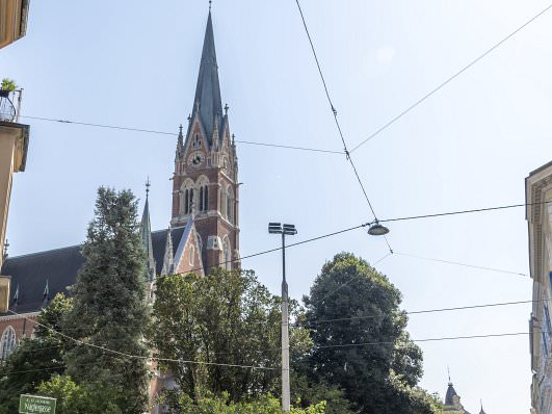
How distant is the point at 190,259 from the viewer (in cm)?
6159

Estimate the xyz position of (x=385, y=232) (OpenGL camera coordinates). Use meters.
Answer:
(3.04, -0.74, -17.04)

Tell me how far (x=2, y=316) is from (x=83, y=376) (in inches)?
1157

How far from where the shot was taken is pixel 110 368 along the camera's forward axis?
2983 centimetres

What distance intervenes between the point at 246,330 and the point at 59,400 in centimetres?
1080

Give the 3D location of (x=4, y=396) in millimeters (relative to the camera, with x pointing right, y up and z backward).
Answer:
(-18275, -12809, -37456)

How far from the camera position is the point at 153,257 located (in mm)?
59342

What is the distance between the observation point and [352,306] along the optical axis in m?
39.8

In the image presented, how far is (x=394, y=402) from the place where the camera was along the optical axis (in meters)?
37.0

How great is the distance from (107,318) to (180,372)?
16.4 ft

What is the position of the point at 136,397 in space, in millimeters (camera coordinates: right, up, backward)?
(-7105, -9744, -29050)

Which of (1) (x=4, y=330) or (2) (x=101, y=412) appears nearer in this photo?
(2) (x=101, y=412)

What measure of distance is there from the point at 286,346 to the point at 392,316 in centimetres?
1852

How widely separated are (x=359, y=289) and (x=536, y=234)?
56.5ft

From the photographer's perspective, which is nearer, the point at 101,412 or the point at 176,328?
the point at 101,412

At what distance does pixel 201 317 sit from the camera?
31.3 m

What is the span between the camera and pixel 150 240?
60010mm

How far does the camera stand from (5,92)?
11.4 meters

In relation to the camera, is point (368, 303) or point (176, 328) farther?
point (368, 303)

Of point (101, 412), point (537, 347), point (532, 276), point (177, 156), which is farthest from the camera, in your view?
point (177, 156)

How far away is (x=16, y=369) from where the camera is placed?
129 ft

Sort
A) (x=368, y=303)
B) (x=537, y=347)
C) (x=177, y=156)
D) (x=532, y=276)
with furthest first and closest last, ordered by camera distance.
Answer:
1. (x=177, y=156)
2. (x=537, y=347)
3. (x=368, y=303)
4. (x=532, y=276)

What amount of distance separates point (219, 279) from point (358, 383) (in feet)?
38.2
